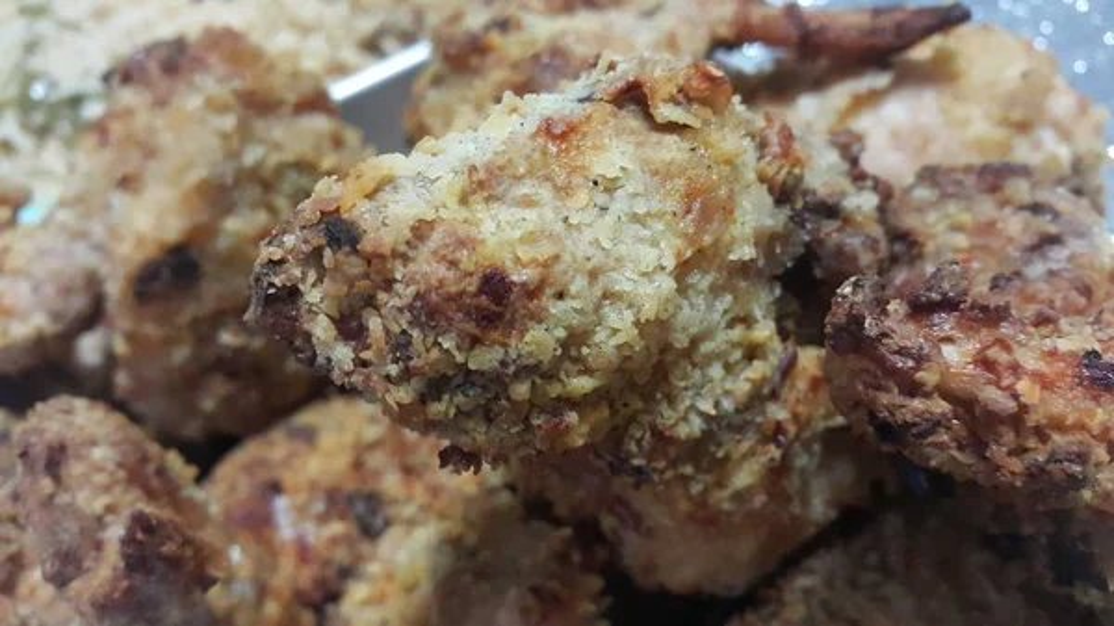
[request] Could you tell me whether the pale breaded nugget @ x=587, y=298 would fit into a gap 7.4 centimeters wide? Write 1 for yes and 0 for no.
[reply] 1
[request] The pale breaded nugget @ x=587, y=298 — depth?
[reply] Close to 17 centimeters.
